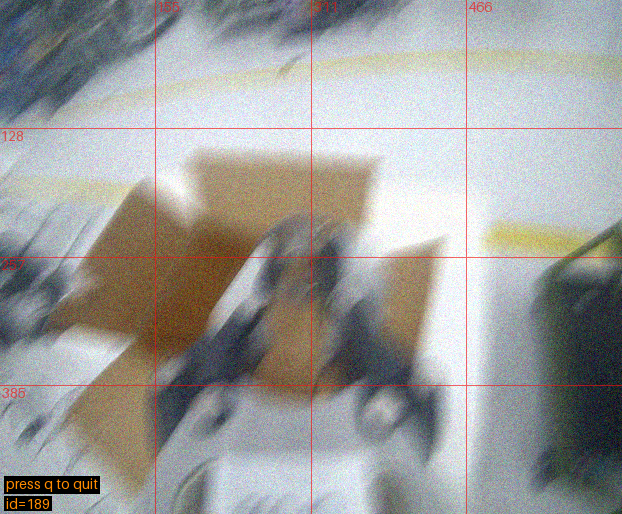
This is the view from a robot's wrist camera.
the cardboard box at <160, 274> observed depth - 0.40 m
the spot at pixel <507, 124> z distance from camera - 1.23 m
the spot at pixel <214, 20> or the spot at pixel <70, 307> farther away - the spot at pixel <214, 20>
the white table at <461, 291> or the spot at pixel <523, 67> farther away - the spot at pixel <523, 67>
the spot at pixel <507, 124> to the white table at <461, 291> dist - 1.46 m
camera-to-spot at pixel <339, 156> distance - 1.45 m
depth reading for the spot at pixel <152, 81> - 2.71 m
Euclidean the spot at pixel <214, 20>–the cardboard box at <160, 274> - 3.67 m
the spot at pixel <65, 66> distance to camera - 3.10 m
